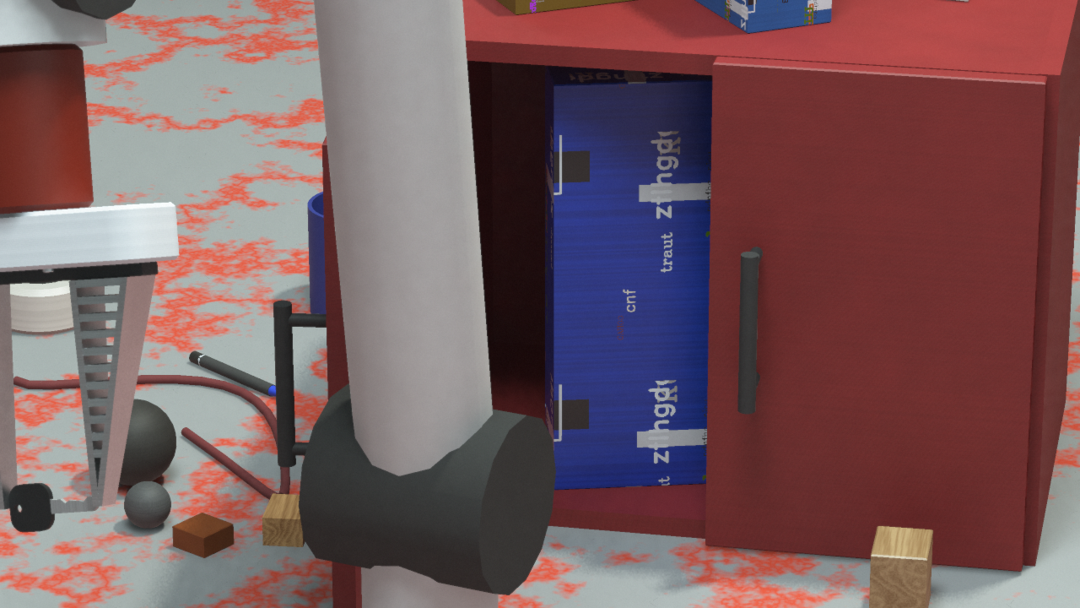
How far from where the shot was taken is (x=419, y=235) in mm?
2034

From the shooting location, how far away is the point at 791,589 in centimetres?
240.6

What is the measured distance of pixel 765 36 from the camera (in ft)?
7.839

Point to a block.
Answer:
(283, 522)

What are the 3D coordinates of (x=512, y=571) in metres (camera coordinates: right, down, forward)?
(-0.015, 0.147, 2.139)

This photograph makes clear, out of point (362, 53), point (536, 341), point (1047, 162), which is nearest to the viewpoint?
point (362, 53)

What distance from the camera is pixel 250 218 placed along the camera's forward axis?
302.1cm

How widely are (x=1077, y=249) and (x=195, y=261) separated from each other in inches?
26.39

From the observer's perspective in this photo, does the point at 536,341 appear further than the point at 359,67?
Yes

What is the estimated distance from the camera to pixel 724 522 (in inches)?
96.53

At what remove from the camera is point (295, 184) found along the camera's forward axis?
3.092m

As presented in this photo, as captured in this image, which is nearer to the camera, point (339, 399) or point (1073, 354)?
point (339, 399)

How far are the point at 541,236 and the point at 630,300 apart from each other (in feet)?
0.835

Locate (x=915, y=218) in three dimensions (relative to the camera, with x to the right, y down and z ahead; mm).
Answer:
(227, -52, 2353)

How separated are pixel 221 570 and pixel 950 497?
1.503 ft

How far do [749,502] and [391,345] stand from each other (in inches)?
17.48

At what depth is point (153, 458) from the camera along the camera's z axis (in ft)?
8.291

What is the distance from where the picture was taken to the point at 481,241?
2682 millimetres
